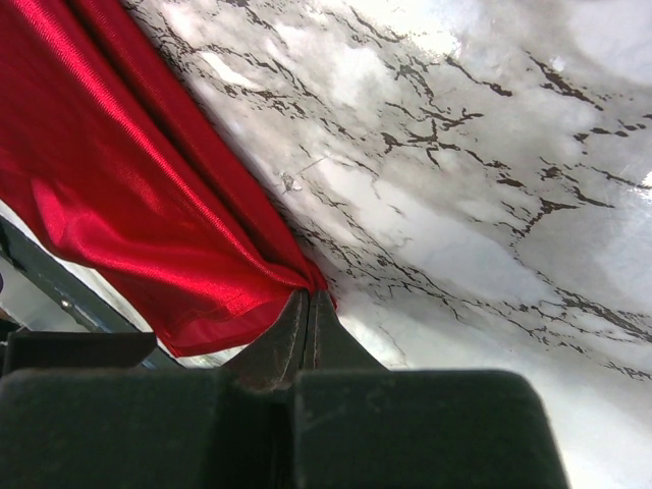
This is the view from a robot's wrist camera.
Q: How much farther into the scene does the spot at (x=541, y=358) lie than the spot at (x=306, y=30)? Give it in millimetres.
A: 24 millimeters
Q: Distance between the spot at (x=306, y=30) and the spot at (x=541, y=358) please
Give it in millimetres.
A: 116 millimeters
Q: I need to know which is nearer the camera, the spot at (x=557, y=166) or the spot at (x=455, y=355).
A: the spot at (x=557, y=166)
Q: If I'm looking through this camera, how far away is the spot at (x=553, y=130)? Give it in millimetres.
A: 82 millimeters
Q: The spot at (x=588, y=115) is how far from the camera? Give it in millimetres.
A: 78 millimeters
